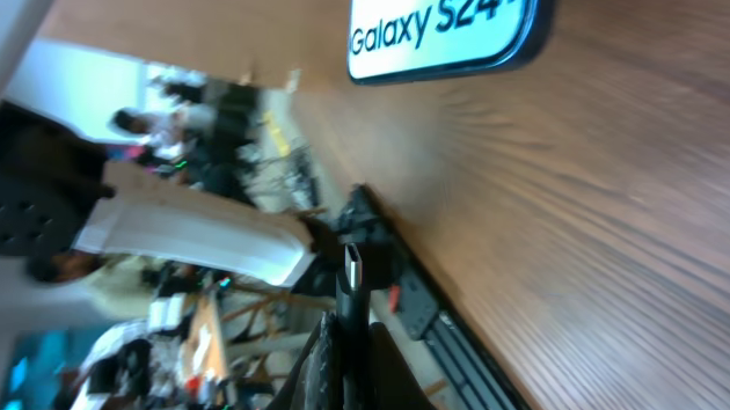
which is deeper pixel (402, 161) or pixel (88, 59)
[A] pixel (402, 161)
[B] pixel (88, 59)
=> [B] pixel (88, 59)
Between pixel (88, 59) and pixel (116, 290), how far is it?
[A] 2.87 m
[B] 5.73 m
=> [A] 2.87 m
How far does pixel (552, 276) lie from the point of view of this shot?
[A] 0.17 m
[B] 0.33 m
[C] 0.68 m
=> [B] 0.33 m
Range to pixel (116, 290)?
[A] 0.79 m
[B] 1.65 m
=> [B] 1.65 m
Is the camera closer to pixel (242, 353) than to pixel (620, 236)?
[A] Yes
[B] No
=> [B] No
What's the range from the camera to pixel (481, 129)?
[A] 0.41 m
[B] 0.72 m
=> [A] 0.41 m
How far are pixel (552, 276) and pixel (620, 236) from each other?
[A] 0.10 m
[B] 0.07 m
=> [B] 0.07 m
